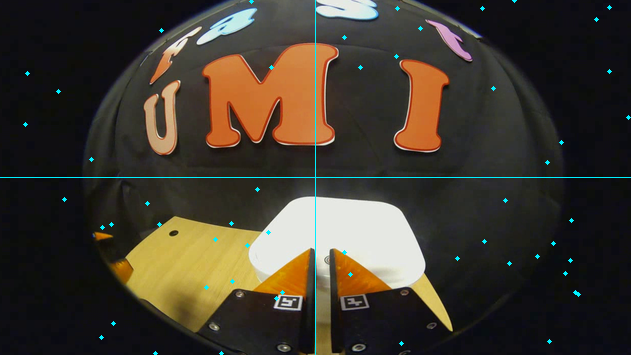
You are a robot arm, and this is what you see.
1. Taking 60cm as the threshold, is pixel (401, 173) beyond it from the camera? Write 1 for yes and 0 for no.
0
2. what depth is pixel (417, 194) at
43.6cm
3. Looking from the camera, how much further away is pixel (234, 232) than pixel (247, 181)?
11.1cm
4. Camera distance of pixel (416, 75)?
26.9cm
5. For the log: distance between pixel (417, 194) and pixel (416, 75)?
39.7cm
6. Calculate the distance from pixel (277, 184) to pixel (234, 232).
33.3cm
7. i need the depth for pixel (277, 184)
44.5cm
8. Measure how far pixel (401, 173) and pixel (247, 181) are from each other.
44.0cm
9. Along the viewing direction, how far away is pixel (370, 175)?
41.6cm
